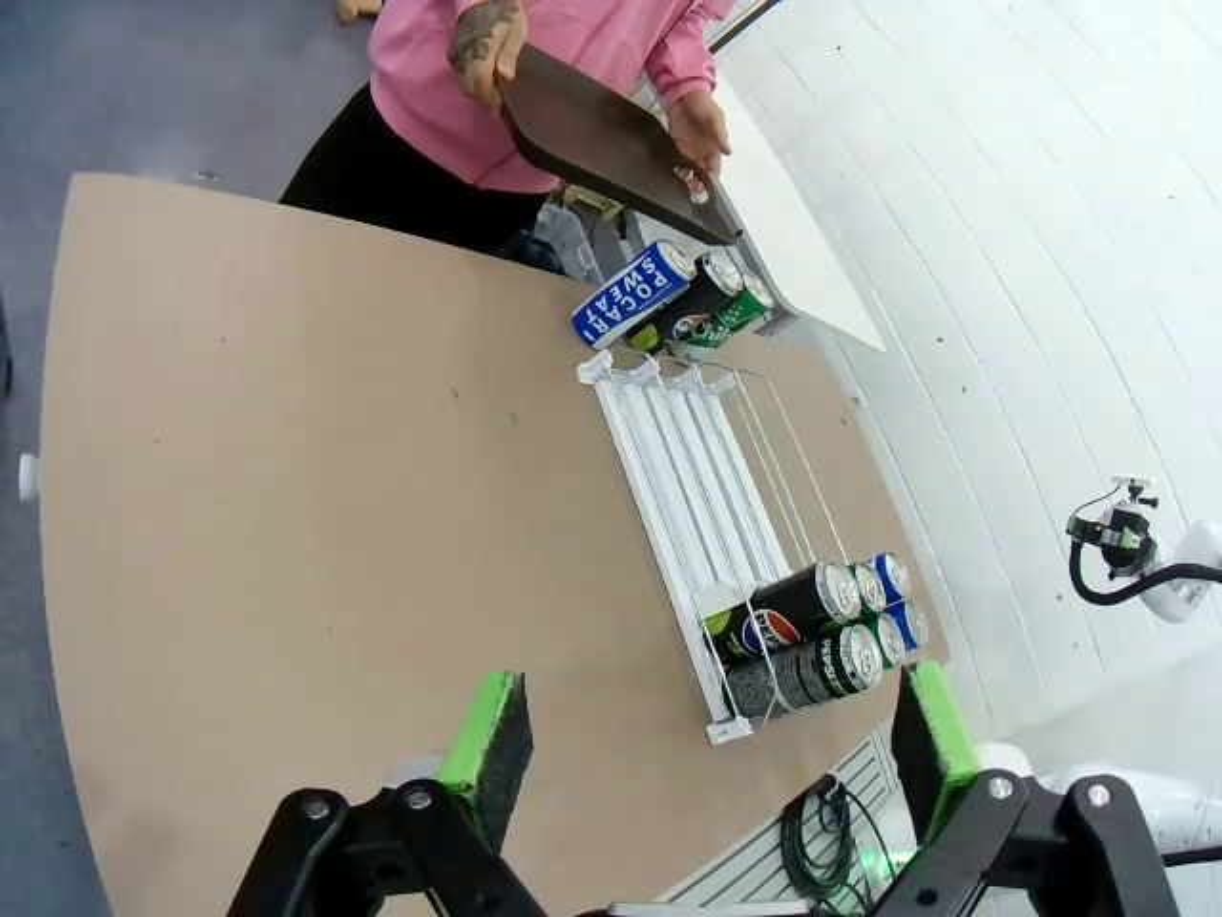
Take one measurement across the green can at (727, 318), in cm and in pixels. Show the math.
Physical size: about 12.8 cm
Opposite edges: (687, 358), (763, 283)
Apparent size = sqrt((763 - 687)^2 + (358 - 283)^2) = 107 px
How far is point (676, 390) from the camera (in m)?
0.771
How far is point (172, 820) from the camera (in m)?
0.272
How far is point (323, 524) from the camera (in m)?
0.417
